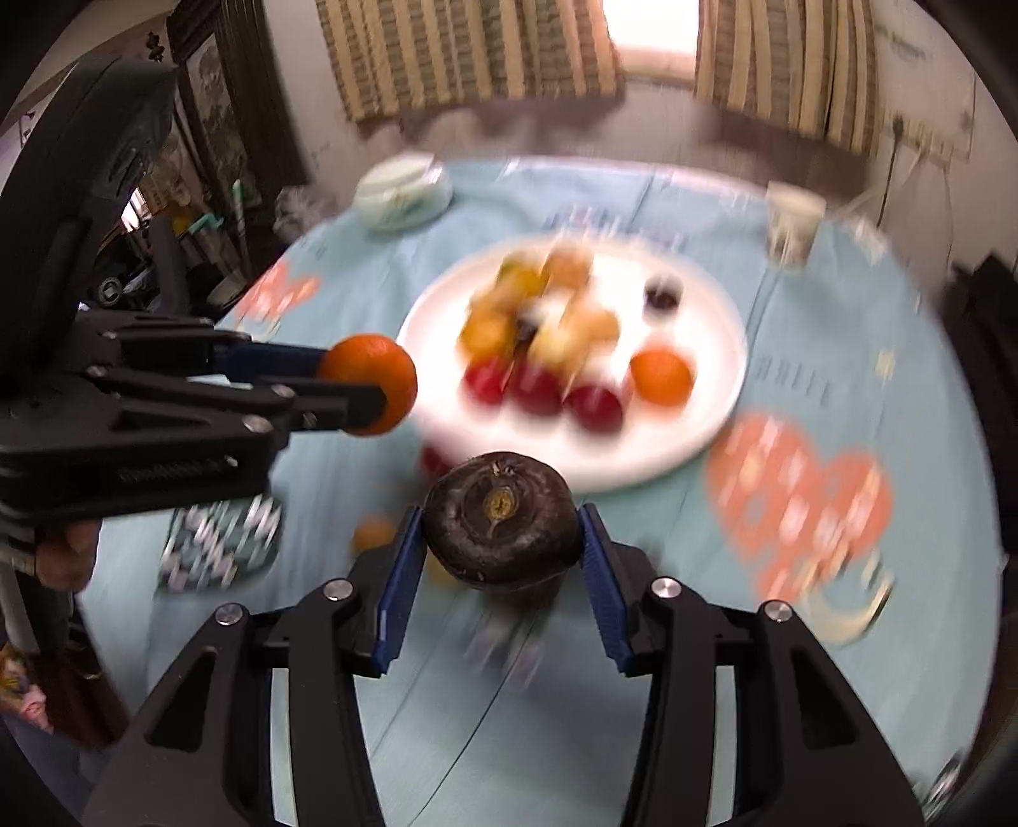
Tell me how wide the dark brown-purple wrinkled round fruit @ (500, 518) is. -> Around 0.04 meters.
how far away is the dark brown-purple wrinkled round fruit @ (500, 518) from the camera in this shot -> Around 0.11 meters.
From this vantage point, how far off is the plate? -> Around 0.23 meters.
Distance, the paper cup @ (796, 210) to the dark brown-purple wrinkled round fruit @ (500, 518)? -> Around 0.42 meters.
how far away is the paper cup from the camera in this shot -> Around 0.27 meters.
